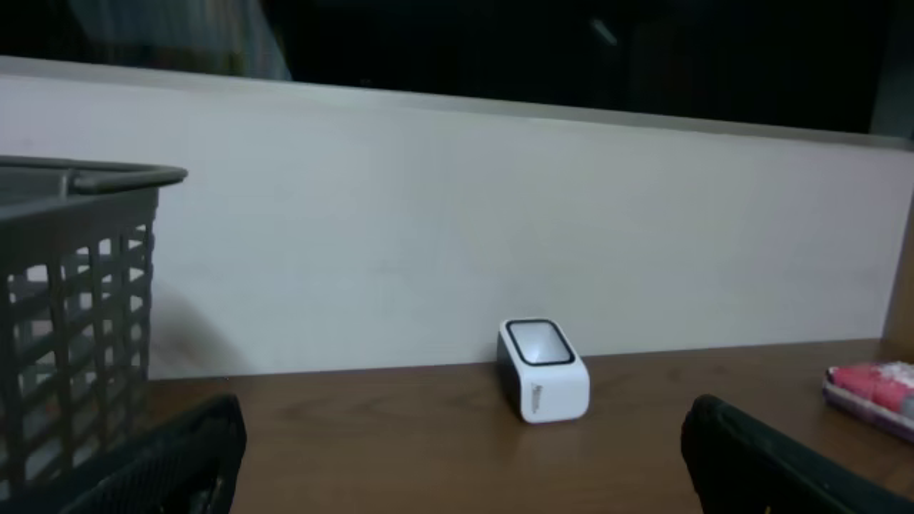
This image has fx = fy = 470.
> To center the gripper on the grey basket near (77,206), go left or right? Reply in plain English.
Aligning the TCP with the grey basket near (77,206) requires a shift to the left.
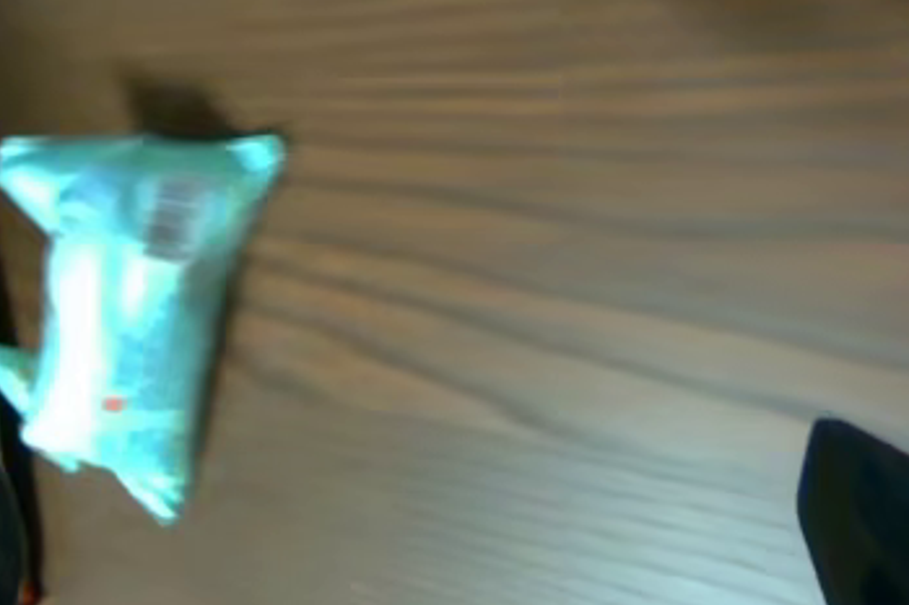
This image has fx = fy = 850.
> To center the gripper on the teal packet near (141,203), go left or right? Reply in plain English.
Aligning the TCP with the teal packet near (141,203) requires a shift to the left.
